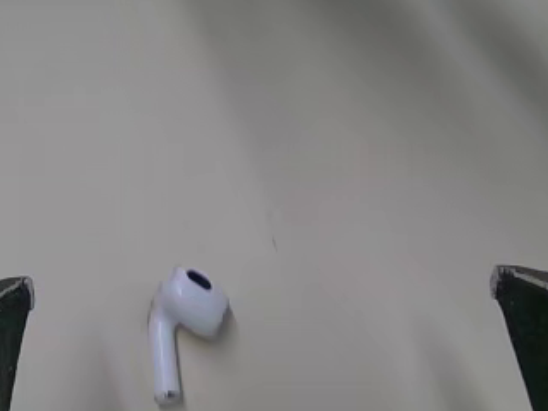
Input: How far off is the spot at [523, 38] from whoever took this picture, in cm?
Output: 20.7 cm
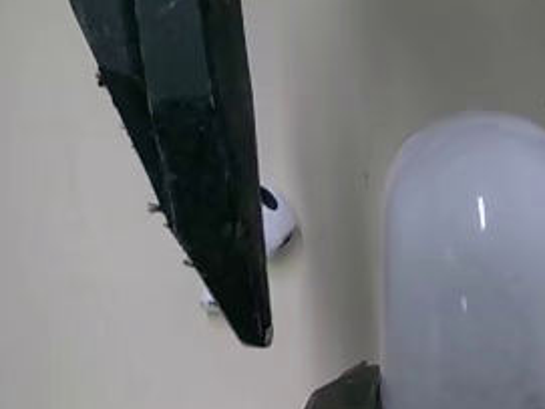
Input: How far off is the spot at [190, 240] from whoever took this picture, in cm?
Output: 9.2 cm
